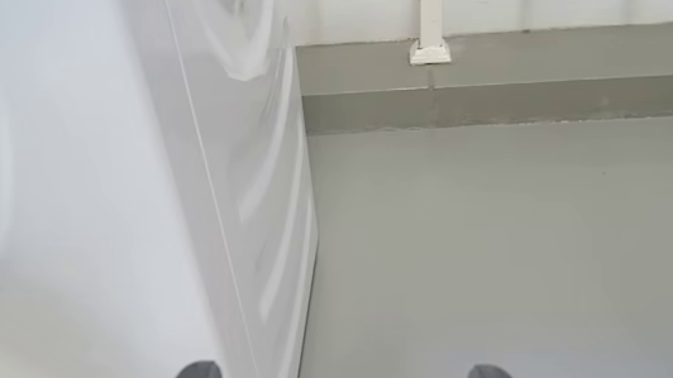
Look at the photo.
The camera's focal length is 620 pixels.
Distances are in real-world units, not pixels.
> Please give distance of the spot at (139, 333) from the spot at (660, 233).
636mm
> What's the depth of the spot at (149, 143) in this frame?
290mm
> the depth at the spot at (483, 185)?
870mm
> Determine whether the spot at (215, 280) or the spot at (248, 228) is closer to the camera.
The spot at (215, 280)
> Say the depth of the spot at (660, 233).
745mm
